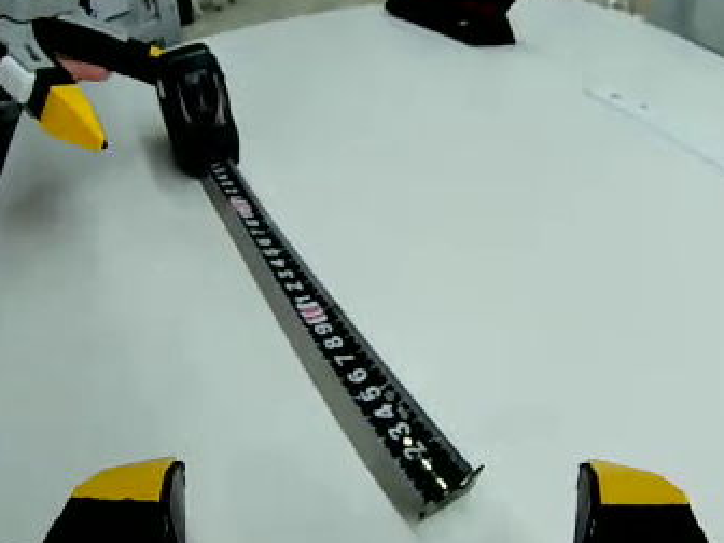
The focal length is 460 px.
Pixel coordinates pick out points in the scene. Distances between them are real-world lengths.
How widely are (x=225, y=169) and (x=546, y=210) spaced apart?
0.708 ft

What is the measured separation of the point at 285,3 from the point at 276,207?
3726 millimetres

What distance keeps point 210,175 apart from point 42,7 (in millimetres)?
181

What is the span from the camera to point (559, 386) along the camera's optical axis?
0.613 feet

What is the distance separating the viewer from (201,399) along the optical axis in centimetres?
18.7

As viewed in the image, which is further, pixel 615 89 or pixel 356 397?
pixel 615 89

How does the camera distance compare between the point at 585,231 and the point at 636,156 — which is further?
the point at 636,156

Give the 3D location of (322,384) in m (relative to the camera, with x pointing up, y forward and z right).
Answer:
(-0.049, 0.192, -0.017)

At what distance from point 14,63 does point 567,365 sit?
0.343m

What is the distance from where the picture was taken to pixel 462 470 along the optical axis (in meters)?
0.151

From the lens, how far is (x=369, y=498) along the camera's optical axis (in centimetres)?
15.8

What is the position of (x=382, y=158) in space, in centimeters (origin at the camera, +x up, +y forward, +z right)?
(8.0, 31.8, 1.4)

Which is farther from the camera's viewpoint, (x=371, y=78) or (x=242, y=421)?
(x=371, y=78)

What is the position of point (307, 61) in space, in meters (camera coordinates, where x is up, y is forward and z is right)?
(0.232, 0.466, -0.063)

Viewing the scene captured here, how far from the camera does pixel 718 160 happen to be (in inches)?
12.85

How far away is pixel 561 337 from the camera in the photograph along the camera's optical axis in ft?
0.674

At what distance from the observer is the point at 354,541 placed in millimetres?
146

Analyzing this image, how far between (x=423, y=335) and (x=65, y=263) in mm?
223

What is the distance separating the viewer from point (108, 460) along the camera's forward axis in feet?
0.536

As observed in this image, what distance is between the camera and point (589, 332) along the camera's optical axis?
0.207m

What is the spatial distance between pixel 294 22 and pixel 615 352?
609mm

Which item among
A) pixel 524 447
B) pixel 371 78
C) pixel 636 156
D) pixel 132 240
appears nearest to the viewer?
pixel 524 447

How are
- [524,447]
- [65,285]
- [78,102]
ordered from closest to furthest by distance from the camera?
[524,447] < [78,102] < [65,285]
